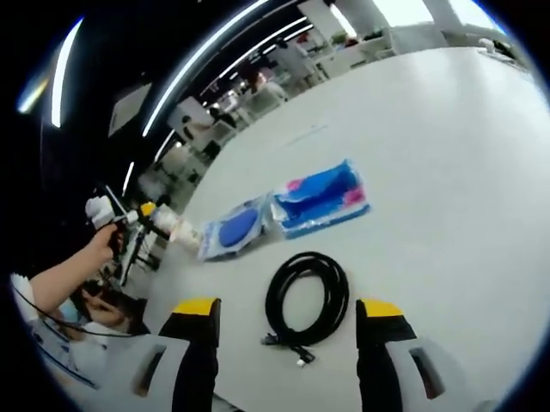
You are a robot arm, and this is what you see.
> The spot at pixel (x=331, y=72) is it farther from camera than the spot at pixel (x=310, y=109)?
yes
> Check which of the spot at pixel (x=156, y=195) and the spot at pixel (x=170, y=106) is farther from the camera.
the spot at pixel (x=156, y=195)
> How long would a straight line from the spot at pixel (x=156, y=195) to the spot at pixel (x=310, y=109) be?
approximately 4.97 metres
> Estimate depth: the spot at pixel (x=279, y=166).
approximately 0.42 metres
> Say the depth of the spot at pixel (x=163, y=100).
approximately 2.91 metres
